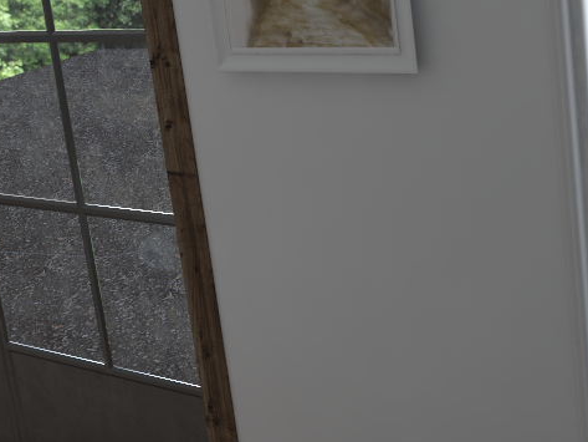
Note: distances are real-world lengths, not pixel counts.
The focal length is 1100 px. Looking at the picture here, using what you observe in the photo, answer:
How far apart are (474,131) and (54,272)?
4.53 ft

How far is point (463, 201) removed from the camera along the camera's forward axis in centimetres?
191

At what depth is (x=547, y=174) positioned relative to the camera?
1800mm

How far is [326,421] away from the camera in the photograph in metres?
2.27

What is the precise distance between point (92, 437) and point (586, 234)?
1.63 m

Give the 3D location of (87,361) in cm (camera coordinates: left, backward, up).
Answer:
(53, -288, -36)

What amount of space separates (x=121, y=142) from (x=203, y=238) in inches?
15.6

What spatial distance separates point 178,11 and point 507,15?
0.69 meters

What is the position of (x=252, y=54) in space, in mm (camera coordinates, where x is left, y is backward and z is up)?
(77, -2028, 310)

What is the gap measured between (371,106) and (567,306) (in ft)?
1.55

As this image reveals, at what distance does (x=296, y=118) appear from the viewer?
2.05 m

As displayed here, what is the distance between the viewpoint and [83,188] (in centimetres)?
267

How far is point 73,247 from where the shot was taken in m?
2.76

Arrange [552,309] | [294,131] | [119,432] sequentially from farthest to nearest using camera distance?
[119,432] > [294,131] > [552,309]

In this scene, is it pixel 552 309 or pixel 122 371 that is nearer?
pixel 552 309

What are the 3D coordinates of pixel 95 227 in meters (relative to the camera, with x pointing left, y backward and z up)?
(0.49, -2.69, -0.01)

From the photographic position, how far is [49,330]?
9.63 feet

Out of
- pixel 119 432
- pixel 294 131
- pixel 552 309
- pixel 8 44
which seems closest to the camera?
pixel 552 309

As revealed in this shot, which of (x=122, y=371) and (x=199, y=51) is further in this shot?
(x=122, y=371)

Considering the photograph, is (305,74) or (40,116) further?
(40,116)

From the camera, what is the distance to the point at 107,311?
2773 mm

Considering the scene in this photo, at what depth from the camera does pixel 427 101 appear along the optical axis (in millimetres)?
1876

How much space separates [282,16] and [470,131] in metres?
0.40
